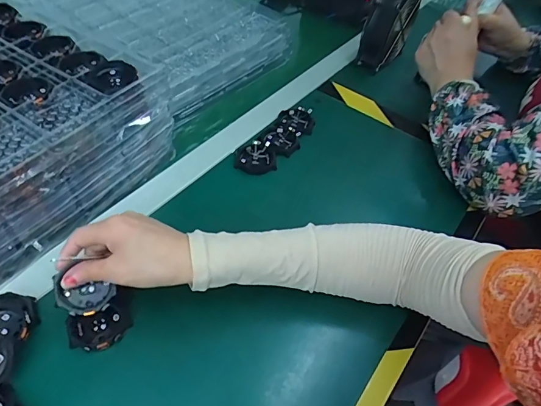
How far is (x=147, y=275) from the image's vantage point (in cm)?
32.1

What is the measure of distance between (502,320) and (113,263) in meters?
0.29

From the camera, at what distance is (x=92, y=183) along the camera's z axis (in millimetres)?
422

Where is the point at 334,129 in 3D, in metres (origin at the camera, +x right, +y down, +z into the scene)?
(0.091, -0.105, 0.576)

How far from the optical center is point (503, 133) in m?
0.47

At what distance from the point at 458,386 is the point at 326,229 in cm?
68.4

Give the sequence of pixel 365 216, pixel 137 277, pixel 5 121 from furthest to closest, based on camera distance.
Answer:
pixel 365 216, pixel 5 121, pixel 137 277

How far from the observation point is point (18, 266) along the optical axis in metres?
0.38

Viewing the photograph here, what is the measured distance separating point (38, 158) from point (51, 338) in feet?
0.55

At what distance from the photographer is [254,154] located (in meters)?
0.53

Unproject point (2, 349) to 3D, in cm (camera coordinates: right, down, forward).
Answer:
(-22.0, 12.0, 30.7)

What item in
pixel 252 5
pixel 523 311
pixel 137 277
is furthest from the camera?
pixel 252 5

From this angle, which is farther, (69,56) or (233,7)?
(233,7)

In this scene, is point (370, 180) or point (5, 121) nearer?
point (5, 121)

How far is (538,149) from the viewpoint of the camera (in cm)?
43.7

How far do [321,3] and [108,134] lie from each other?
0.61 metres

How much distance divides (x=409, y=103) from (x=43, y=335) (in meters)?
0.63

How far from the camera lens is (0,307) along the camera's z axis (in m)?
0.34

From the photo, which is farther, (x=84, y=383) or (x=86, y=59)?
(x=86, y=59)

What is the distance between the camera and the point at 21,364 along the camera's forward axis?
335 mm

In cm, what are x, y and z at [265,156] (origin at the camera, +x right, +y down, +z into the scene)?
(-0.7, -6.1, 52.6)

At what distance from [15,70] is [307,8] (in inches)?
25.26

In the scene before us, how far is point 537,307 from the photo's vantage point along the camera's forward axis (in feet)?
0.86
